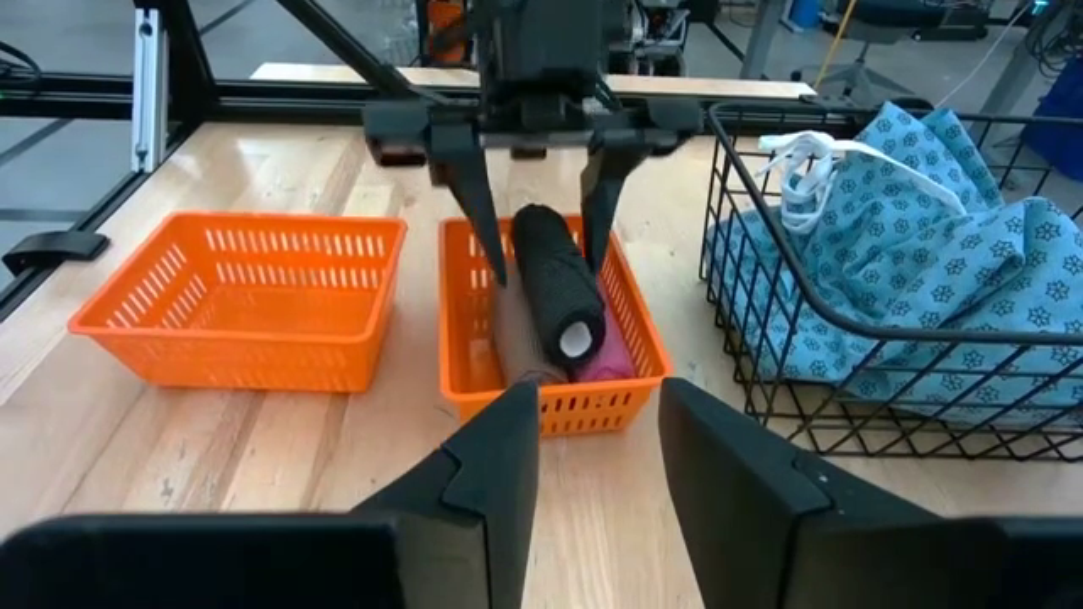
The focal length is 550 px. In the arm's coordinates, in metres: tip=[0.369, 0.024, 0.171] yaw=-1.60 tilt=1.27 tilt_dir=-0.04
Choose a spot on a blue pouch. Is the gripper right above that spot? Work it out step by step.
Blue pouch: at (914, 239)
Where the gripper would land: below the picture
Offset right in the picture: about 0.211 m
Offset up in the picture: about 0.204 m
Picture right, in the arm's axes = (cos(yaw), sin(yaw)) = (cos(-1.60), sin(-1.60)) = (-0.029, -1.000)
Picture up, in the arm's axes = (-sin(yaw), cos(yaw)) = (1.000, -0.029)
Move = offset right * picture right + offset up * picture up = 0.211 * (-0.029, -1.000) + 0.204 * (1.000, -0.029) = (0.198, -0.217) m
Target = tip + move = (0.369, 0.024) + (0.198, -0.217) = (0.567, -0.193) m
Distance to move = sqrt(0.198^2 + (-0.217)^2) = 0.294 m
Lined up (within 0.02 m)? 0.294 >= 0.02, so no
